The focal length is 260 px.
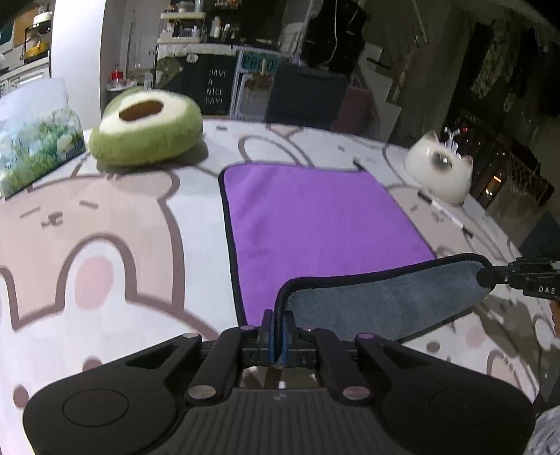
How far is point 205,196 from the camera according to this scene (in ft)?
1.02

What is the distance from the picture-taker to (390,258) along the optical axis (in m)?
0.31

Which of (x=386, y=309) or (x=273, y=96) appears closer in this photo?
(x=386, y=309)

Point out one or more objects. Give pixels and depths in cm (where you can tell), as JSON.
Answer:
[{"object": "purple towel", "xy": [315, 217], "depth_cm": 32.2}, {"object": "tissue pack", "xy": [35, 140]}, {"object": "bunny-print cloth", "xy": [105, 263], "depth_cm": 21.5}, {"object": "avocado cushion", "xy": [147, 130], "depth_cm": 27.7}]

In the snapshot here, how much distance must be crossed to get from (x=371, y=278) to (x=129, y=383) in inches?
7.55

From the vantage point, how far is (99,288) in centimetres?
19.6

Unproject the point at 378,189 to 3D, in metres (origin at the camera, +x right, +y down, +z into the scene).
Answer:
(0.173, -0.117, 0.424)

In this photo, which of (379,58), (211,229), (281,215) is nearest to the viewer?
(211,229)

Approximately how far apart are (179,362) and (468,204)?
28.37 inches

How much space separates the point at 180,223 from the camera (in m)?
0.27

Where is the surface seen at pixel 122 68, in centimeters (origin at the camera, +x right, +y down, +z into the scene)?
(-128.8, -154.4, 143.3)

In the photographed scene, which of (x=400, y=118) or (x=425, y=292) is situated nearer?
(x=425, y=292)

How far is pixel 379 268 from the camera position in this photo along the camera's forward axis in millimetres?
288

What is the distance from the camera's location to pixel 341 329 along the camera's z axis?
0.625ft

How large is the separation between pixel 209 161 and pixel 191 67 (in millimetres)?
1715

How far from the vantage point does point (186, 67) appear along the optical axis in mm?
1442

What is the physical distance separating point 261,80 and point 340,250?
1.86m

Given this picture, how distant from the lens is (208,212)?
29.4 cm
